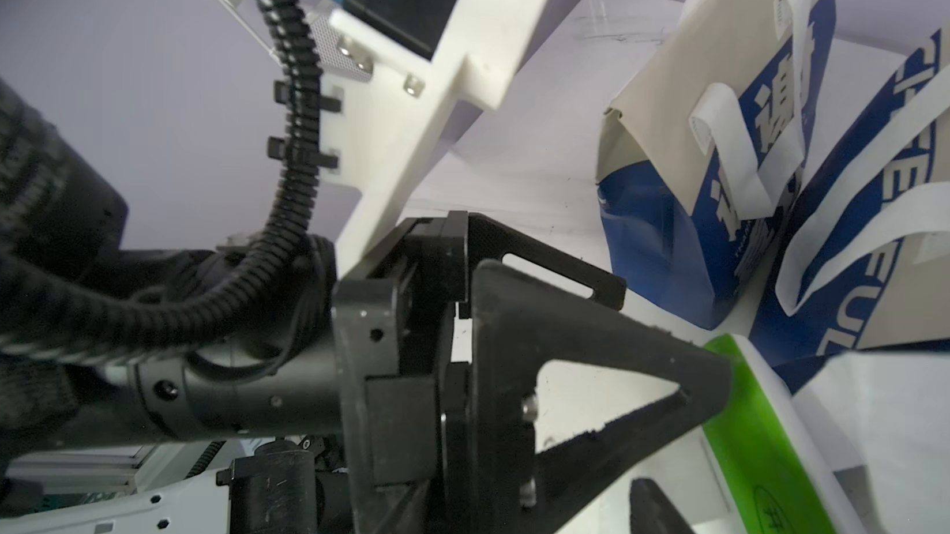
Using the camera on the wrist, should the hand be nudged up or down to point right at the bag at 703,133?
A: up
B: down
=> A: up
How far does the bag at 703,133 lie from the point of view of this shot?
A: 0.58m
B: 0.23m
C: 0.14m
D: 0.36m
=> B: 0.23m
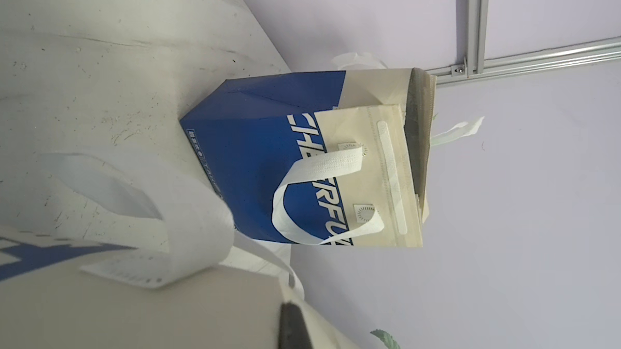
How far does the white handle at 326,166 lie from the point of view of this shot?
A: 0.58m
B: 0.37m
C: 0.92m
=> B: 0.37m
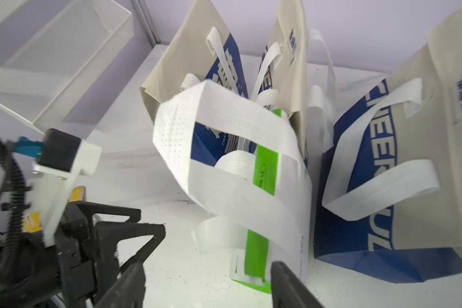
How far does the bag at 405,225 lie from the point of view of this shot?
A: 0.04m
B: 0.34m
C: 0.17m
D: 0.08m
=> C: 0.17m
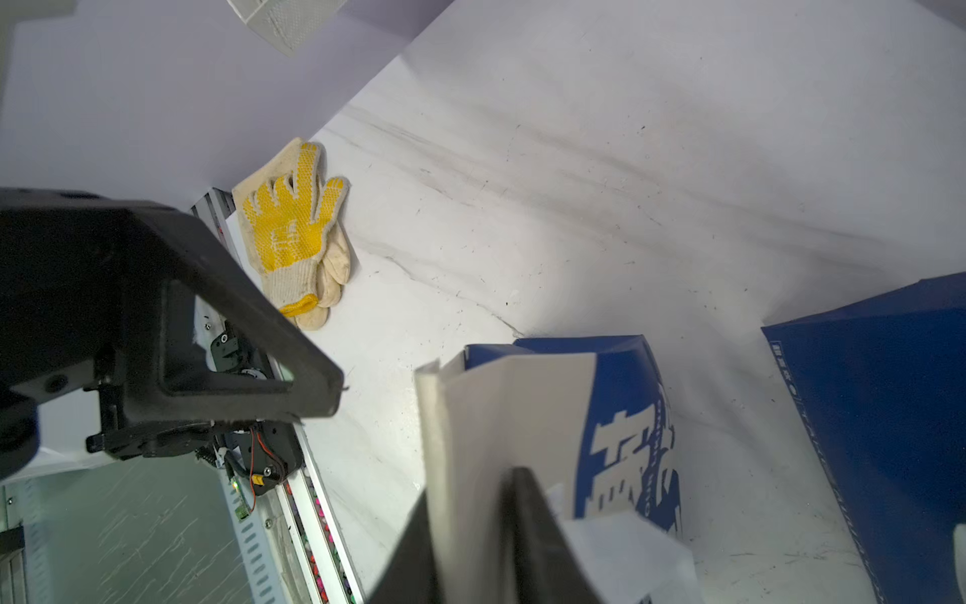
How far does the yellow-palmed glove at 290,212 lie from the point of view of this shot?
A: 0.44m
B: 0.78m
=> A: 0.44m
